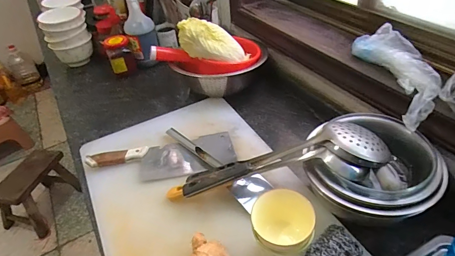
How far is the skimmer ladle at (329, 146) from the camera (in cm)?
54.9
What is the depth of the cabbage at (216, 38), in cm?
79.8
